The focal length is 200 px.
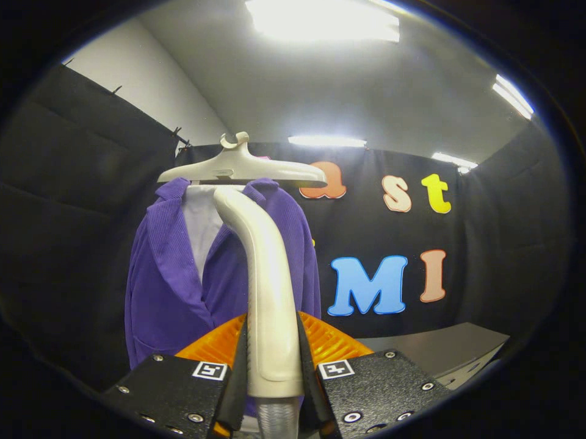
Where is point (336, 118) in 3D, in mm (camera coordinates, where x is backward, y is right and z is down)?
(-2554, 677, -1702)

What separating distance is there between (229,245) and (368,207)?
787mm

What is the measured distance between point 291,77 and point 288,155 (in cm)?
172.1

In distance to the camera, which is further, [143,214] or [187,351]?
[143,214]

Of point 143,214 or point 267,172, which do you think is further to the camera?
point 143,214

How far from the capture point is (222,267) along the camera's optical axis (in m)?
0.293

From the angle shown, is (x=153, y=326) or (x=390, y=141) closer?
(x=153, y=326)

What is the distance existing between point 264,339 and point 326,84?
2689 mm

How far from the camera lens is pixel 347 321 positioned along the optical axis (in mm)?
743

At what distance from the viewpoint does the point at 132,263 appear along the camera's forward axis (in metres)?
0.297

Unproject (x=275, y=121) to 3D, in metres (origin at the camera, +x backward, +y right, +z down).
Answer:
(-2.791, -0.234, -1.770)

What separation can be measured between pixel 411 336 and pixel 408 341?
0.132 feet

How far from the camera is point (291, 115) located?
261.5 cm

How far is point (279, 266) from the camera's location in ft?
0.450

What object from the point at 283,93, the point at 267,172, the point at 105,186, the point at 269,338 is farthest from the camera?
the point at 283,93

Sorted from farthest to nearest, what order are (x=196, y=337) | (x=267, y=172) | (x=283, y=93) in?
(x=283, y=93)
(x=267, y=172)
(x=196, y=337)

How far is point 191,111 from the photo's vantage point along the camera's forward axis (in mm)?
1846

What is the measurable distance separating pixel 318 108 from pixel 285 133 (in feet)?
2.841

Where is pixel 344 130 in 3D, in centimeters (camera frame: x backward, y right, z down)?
(-282.5, 84.8, -161.4)

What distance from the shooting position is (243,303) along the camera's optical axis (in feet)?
0.856

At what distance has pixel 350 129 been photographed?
2.764m

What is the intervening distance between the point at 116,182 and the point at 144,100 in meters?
1.173

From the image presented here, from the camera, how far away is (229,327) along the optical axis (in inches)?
4.00
